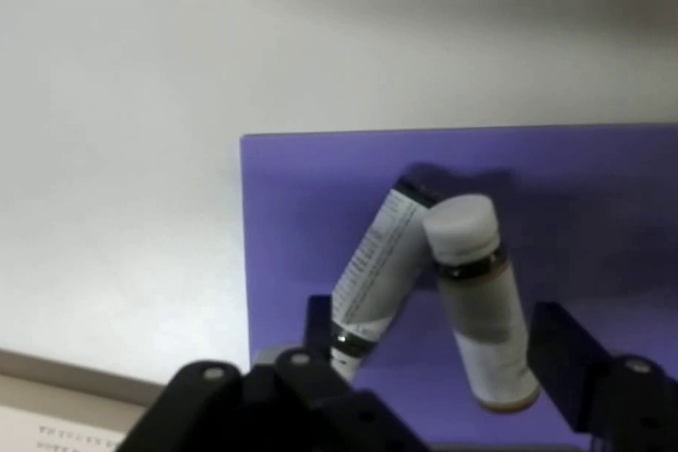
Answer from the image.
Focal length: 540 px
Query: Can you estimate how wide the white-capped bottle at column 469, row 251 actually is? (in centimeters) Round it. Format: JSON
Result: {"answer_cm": 2}
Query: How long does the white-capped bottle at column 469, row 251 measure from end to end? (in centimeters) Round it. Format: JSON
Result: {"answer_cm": 8}
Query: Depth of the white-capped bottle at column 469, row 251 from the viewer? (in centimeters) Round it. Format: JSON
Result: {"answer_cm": 17}
